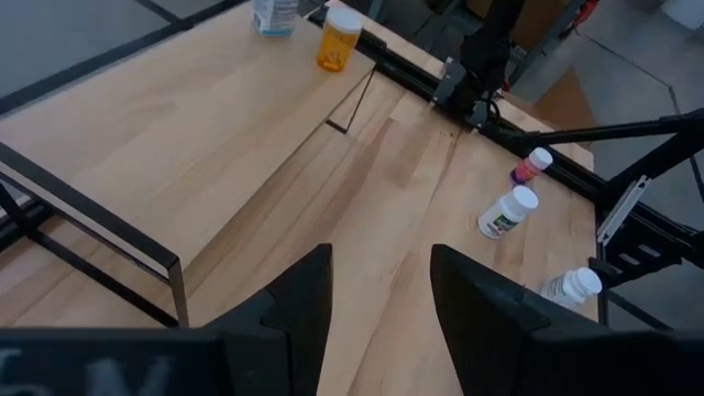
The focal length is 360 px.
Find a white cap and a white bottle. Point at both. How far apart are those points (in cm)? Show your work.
White cap: at (343, 18), depth ≈ 42.5 cm
White bottle: at (517, 204), depth ≈ 53.9 cm
Difference in the image plane ≈ 34.4 cm
Depth difference = 53.9 − 42.5 = 11.4 cm
Straight-line distance = √(difference in the image plane² + depth difference²) = √(34.4² + 11.4²) = 36.2 cm
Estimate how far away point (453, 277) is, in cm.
8.7
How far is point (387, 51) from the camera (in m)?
0.80
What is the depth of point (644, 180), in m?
0.69
